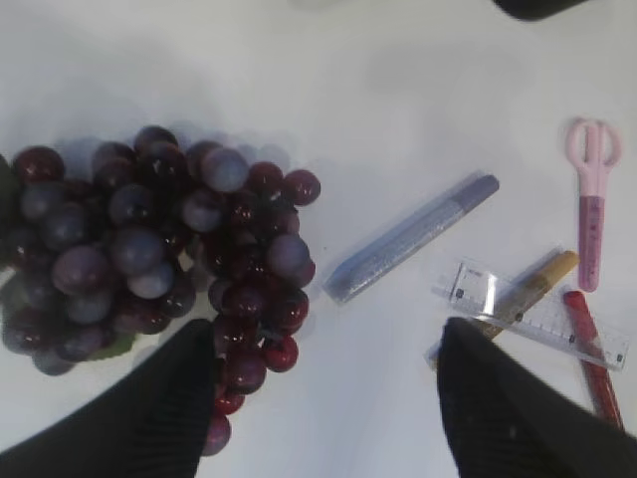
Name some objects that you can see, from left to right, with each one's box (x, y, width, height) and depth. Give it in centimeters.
1. purple grape bunch: [0, 125, 320, 331], 17.1 cm
2. blue marker: [323, 175, 177, 129], 27.7 cm
3. clear plastic ruler: [434, 260, 196, 110], 29.8 cm
4. brown pen: [474, 251, 105, 89], 31.5 cm
5. red pen: [563, 291, 61, 139], 35.1 cm
6. pink scissors: [566, 120, 56, 172], 35.2 cm

